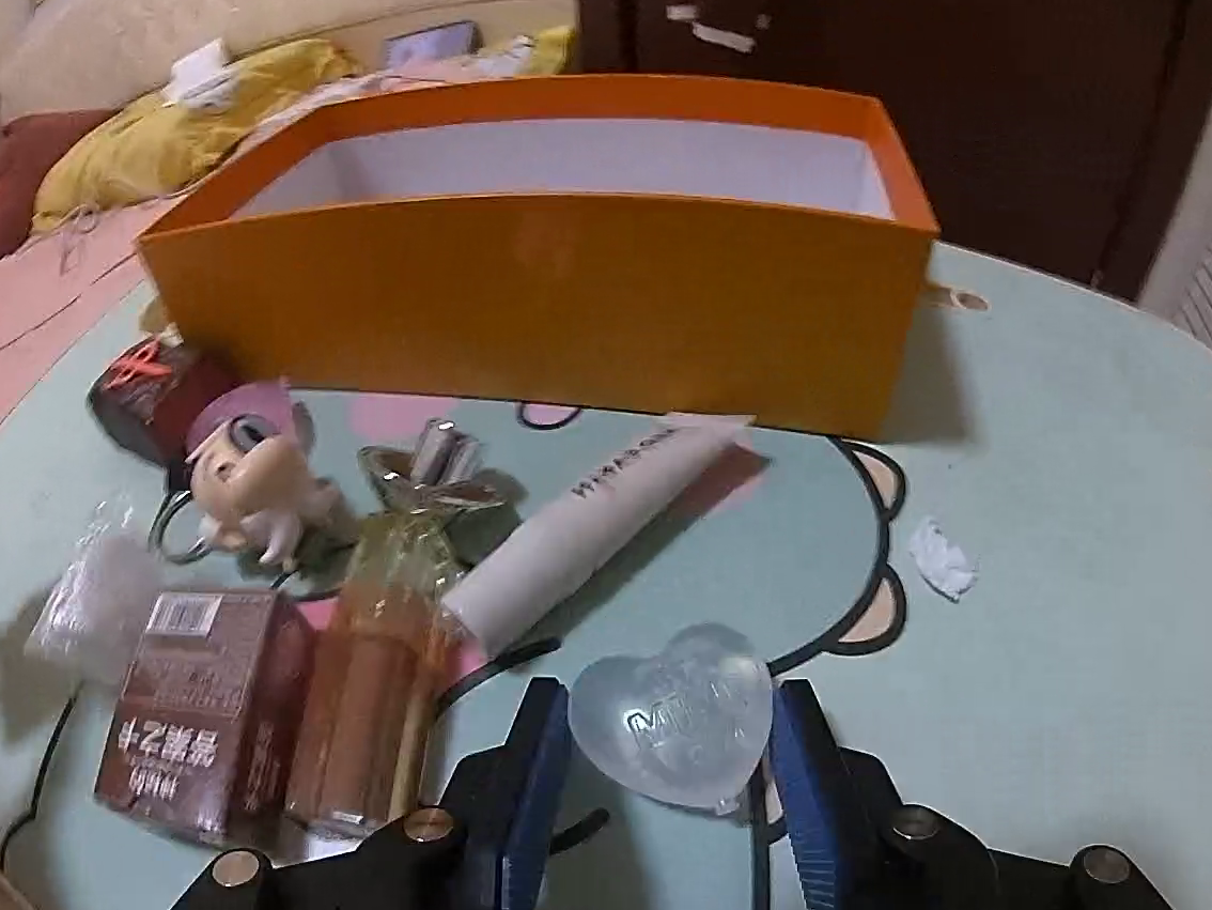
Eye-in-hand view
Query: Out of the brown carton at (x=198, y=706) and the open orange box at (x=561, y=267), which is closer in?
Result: brown carton
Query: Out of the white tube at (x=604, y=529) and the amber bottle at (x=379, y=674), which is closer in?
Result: amber bottle
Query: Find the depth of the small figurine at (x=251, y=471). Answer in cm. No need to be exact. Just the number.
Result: 13
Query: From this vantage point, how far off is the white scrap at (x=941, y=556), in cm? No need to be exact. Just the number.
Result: 15
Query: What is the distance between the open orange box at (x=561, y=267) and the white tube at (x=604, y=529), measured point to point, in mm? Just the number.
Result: 63
